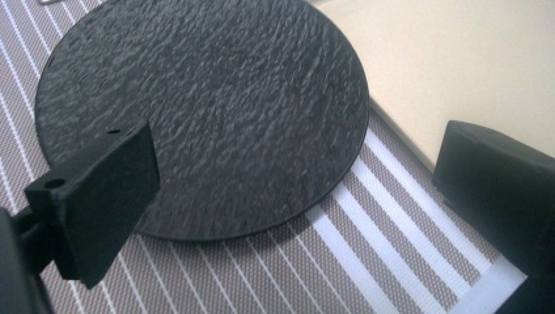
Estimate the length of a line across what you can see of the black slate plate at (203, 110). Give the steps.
Physical size: about 20.4 cm
Edges: (35, 120), (368, 120)
Size in the image = 368 - 35 = 333 px
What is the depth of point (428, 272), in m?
0.170
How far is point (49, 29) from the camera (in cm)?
21.0
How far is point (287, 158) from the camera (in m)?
0.175
